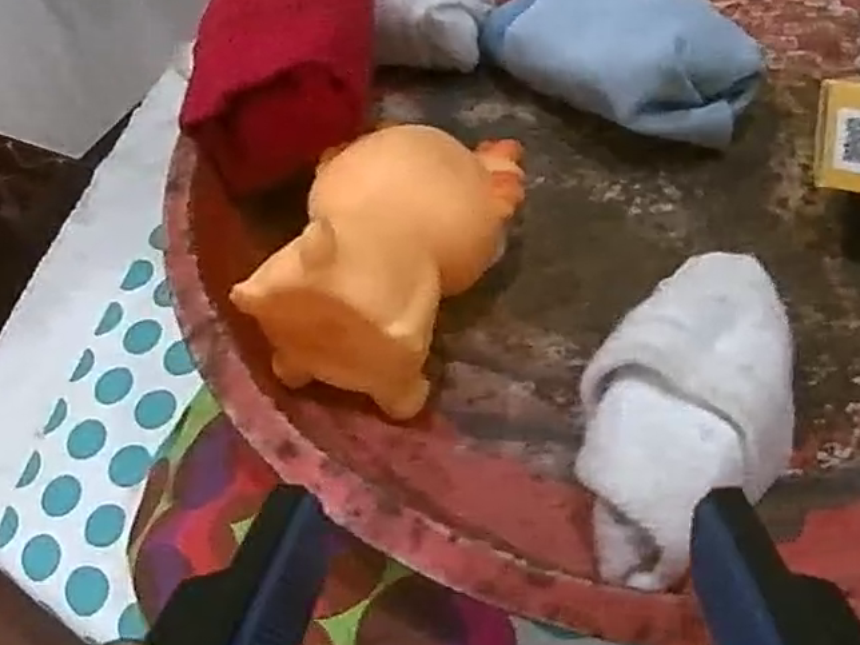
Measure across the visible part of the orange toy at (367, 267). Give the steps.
Real size ≈ 7.2 cm
Edges: (311, 381), (437, 130)
Size in the image = sqrt((437 - 311)^2 + (381 - 130)^2) = 281 px
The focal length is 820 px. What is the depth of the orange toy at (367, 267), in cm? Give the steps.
Depth = focal length * real size / size in the image = 820 * 7.2 / 281 = 21.0 cm
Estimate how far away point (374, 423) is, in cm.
20.3
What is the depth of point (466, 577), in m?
0.14
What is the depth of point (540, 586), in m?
0.14
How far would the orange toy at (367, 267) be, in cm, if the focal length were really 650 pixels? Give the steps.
Depth = focal length * real size / size in the image = 650 * 7.2 / 281 = 16.7 cm
